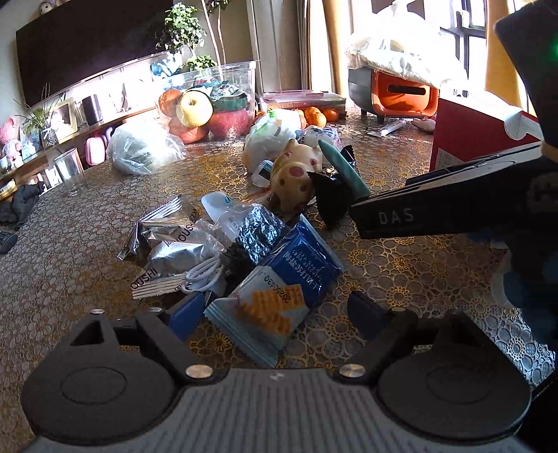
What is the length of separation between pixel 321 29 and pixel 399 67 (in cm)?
117.0

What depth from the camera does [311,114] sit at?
0.474 meters

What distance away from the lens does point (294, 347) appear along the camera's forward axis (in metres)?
0.146

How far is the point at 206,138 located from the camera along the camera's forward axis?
1.582 feet

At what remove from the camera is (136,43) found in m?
1.180

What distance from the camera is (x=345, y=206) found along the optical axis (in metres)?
0.230

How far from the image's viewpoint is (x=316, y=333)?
151mm

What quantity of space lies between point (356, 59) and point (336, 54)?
3.828ft

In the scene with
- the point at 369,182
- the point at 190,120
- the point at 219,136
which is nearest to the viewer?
the point at 369,182

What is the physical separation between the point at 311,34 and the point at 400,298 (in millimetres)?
1556

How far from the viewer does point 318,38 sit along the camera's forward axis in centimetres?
120.0

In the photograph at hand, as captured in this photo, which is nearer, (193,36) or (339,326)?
(339,326)

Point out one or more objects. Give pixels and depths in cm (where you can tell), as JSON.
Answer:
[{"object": "blue-and-white cracker packet", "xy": [279, 289], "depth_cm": 14.6}, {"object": "drinking glass", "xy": [71, 170]}, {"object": "patterned tablecloth", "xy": [401, 275], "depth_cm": 17.9}, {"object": "white cable", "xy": [202, 275]}]

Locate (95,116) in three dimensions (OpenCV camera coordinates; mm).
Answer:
(-1227, -783, 1330)

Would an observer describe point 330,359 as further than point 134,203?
No

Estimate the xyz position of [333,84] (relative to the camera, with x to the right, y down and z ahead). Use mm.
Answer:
(355, -914, 1409)

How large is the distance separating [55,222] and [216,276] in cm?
35.0

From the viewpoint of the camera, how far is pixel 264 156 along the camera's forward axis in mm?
308
